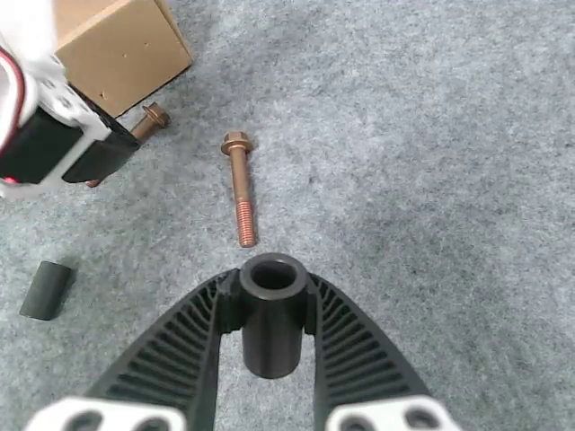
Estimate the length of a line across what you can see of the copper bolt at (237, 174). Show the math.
Actual size ≈ 7.1 cm
Opposite edges: (236, 132), (239, 244)
Apparent size = √((239 - 236)² + (244 - 132)²) = 112 px
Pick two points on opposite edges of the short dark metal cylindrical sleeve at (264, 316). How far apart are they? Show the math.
Actual size ≈ 1.9 cm
Opposite edges: (242, 316), (305, 316)
Apparent size = 305 - 242 = 63 px
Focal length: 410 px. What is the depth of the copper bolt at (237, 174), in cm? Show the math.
Depth = focal length · actual size / apparent size = 410 · 7.1 / 112 = 26.0 cm
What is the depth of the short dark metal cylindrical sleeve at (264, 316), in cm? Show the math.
Depth = focal length · actual size / apparent size = 410 · 1.9 / 63 = 12.4 cm
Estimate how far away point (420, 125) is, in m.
0.245
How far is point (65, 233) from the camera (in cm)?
27.2
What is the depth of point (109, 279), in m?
0.252
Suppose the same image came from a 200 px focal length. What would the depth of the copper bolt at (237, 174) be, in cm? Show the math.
Depth = focal length · actual size / apparent size = 200 · 7.1 / 112 = 12.7 cm
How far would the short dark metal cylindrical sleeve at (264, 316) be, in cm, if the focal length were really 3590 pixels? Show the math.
Depth = focal length · actual size / apparent size = 3590 · 1.9 / 63 = 108.3 cm
